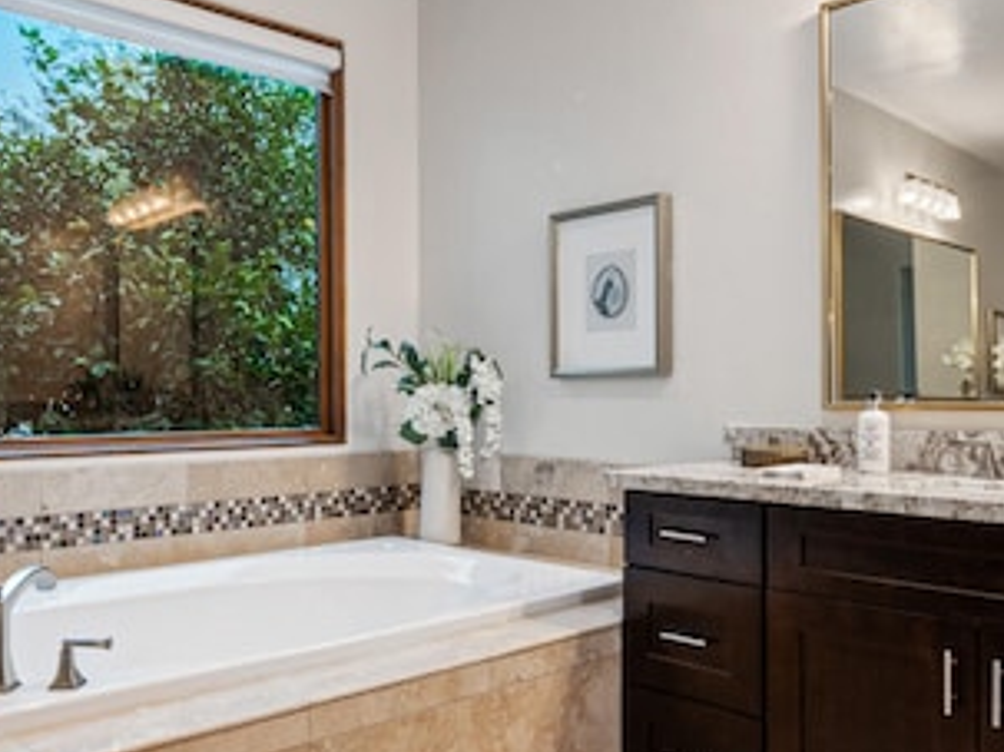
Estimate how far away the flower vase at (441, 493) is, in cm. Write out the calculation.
Endpoints: (441, 446), (439, 544)
True span ≈ 34.9 cm
Apparent span = sqrt((441 - 439)^2 + (544 - 446)^2) = 98 px
Focal length ≈ 980 px
Distance = focal length * true span / apparent span = 980 * 34.9 / 98 = 349.0 cm
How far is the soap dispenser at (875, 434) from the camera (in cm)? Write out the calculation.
Endpoints: (873, 396), (873, 476)
True span ≈ 19.2 cm
Apparent span = 476 - 396 = 80 px
Distance = focal length * true span / apparent span = 980 * 19.2 / 80 = 235.2 cm
